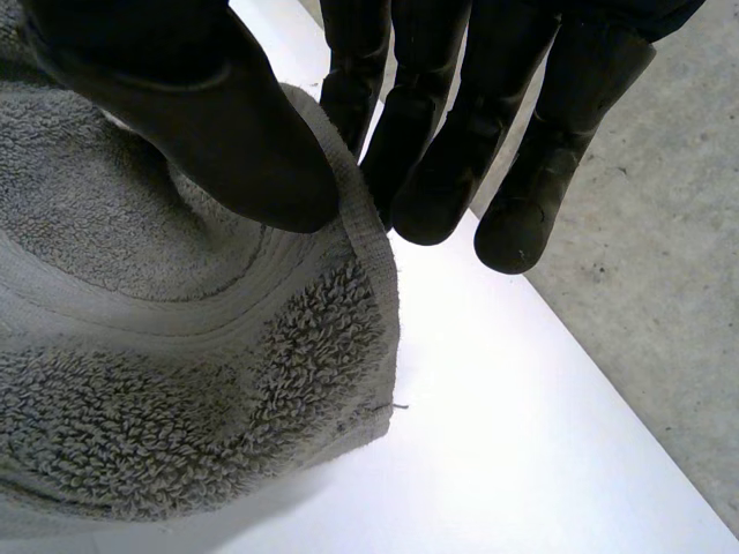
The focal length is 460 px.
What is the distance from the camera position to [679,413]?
0.515m

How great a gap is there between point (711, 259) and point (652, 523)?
10.84 inches

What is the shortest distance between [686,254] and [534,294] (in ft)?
0.546

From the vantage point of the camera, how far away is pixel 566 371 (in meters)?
0.505

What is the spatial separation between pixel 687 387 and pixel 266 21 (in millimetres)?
686

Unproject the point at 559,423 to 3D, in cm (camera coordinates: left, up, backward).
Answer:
(-18.9, -14.6, -44.0)

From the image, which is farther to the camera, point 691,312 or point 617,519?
point 691,312

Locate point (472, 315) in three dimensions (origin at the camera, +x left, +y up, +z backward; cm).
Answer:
(-11.1, -4.4, -47.2)

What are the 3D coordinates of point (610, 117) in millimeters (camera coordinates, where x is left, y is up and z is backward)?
(-284, 181, -523)

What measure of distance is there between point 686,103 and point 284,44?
47.6cm

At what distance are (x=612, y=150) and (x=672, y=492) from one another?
38.0cm

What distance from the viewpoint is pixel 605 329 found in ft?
1.811

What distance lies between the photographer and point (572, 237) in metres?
0.563

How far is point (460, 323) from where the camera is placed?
45.3cm

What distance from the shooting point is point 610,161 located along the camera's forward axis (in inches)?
20.79

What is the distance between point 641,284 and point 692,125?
0.178 m

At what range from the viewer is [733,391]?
48.2 cm

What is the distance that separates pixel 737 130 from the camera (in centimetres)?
45.7

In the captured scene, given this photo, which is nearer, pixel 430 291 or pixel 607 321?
pixel 430 291

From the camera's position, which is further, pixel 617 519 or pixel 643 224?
pixel 643 224

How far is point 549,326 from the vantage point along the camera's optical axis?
0.542 m
